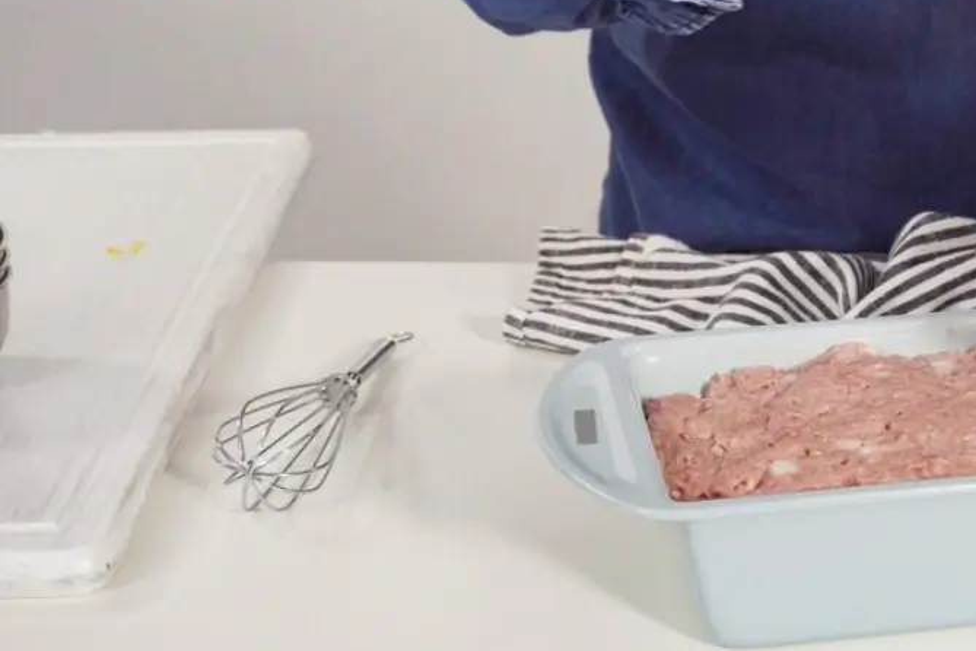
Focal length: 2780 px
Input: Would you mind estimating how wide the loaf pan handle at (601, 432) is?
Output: Approximately 37 millimetres.
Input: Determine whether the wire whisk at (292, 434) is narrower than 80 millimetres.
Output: Yes.
